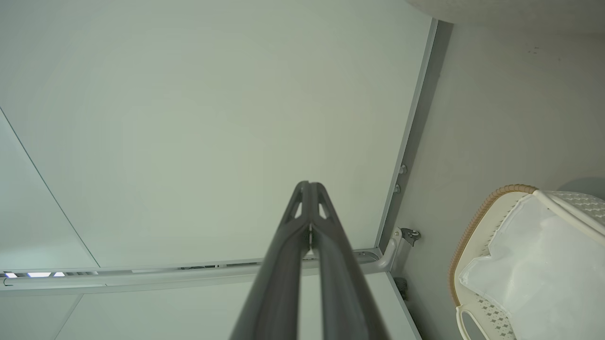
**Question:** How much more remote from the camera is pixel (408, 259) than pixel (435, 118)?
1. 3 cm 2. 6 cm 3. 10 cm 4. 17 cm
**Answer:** 4

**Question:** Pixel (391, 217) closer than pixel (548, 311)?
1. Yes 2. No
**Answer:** 2

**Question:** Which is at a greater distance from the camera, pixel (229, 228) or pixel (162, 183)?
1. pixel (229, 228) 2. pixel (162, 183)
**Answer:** 1

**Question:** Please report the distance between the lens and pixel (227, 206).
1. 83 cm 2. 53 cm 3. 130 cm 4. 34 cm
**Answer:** 1

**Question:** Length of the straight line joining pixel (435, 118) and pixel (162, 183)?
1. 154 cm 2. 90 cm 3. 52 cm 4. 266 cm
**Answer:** 2

